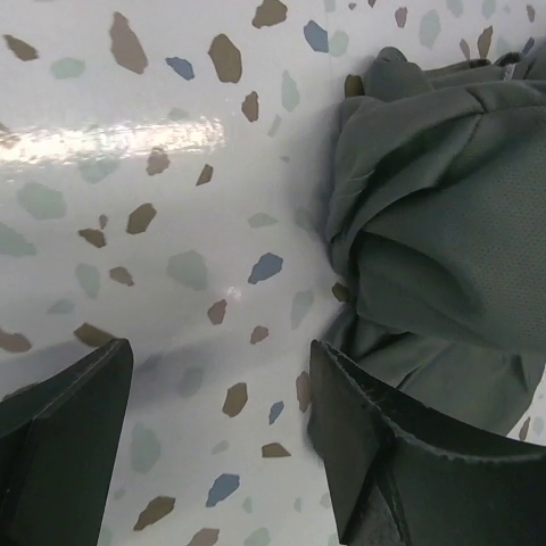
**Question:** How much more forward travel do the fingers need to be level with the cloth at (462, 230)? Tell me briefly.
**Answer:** About 3.4 cm, forward only.

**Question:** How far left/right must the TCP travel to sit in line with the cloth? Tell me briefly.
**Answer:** 8.5 cm to the right, more or less.

